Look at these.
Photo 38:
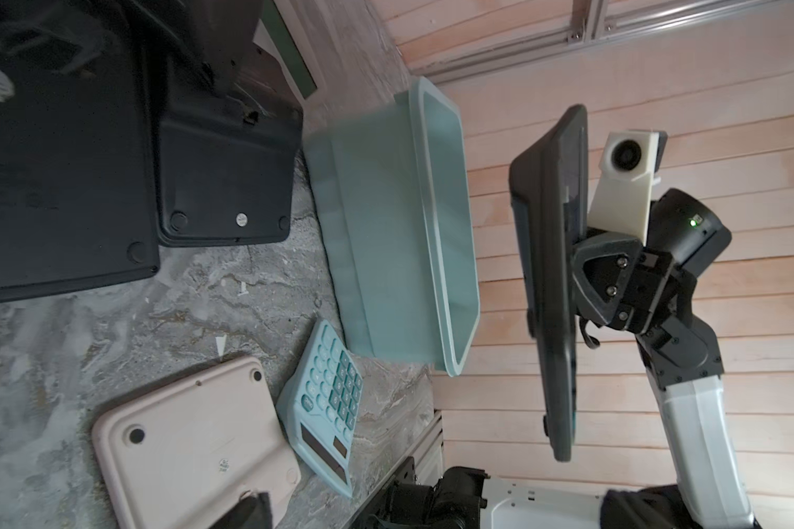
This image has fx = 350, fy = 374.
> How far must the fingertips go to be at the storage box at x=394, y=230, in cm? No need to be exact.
29 cm.
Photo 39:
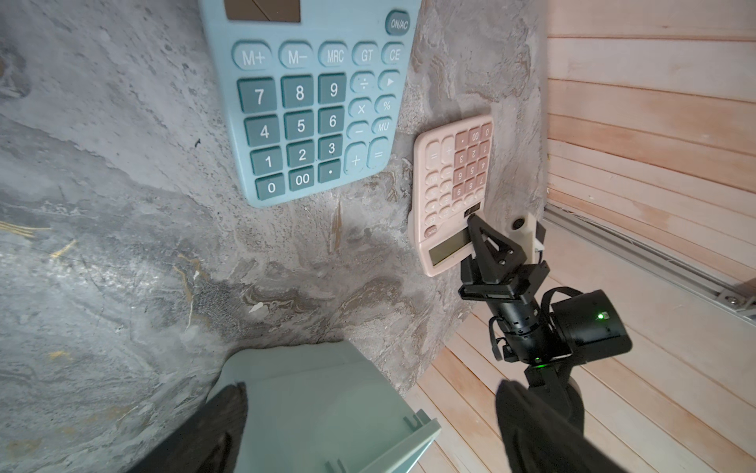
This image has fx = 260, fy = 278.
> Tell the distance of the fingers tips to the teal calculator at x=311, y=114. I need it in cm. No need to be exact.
14 cm.
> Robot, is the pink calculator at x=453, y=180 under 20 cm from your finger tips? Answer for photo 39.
No.
